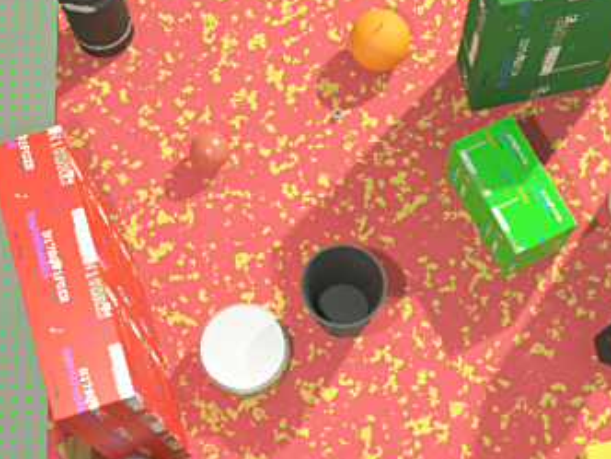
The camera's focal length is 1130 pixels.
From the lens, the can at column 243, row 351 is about 41 inches away.
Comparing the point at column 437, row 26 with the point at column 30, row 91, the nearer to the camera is the point at column 437, row 26.
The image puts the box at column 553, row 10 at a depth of 39 inches.
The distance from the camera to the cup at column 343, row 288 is 43 inches.
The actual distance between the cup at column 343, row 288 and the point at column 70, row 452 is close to 12 inches.
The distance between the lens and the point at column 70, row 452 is 40 inches.
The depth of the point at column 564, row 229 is 41 inches.
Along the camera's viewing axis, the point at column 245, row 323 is 42 inches out.
